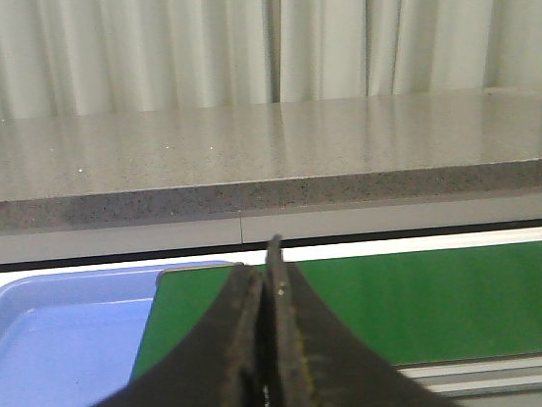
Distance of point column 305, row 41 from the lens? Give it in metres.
~1.208 metres
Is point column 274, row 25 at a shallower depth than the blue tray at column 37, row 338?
no
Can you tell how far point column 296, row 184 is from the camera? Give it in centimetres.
~60.8 centimetres
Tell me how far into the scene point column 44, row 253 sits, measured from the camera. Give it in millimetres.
~616 millimetres
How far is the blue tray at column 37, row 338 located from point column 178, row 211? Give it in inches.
~8.3 inches
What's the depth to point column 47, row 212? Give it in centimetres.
~59.1 centimetres
